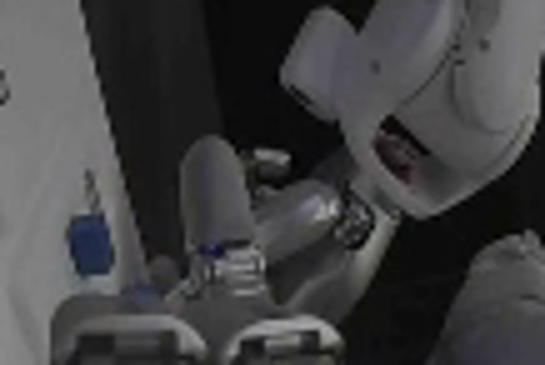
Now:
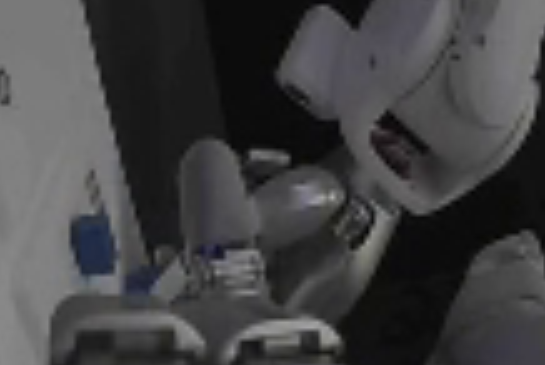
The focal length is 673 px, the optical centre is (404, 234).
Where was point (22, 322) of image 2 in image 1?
[20, 323]
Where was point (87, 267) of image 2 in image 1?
[84, 267]
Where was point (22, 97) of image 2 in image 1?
[18, 96]
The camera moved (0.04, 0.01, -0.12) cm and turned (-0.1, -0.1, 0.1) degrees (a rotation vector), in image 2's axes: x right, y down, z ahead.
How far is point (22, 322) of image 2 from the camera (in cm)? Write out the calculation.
Same point in image 1: (20, 323)
Lens distortion: too large to triangulate
Estimated depth ~ 24.1 cm
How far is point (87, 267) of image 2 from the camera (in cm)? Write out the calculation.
Same point in image 1: (84, 267)
Lens distortion: too large to triangulate
Estimated depth ~ 29.4 cm
